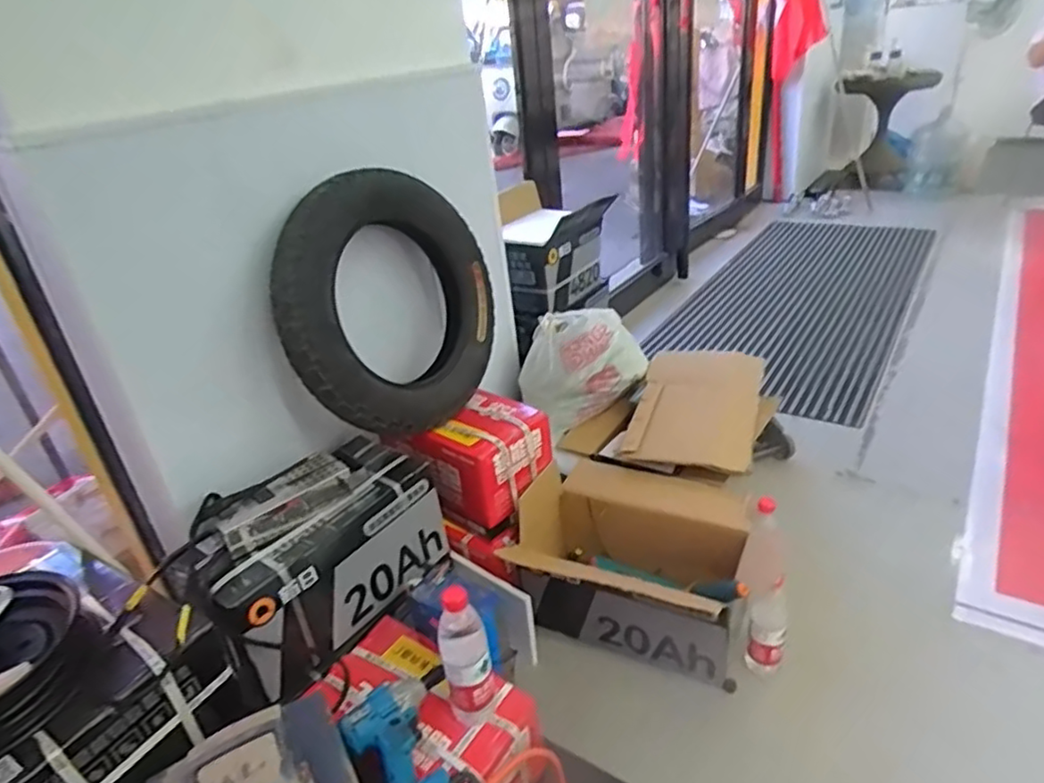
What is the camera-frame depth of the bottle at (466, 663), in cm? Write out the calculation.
Opposite edges: (451, 585), (478, 720)
True size parallel to the image plane ≈ 18.6 cm
Size in the image = √((478 - 451)² + (720 - 585)²) = 138 px
Focal length ≈ 660 px
Distance from the camera = focal length × true size / size in the image = 660 × 18.6 / 138 = 89.0 cm
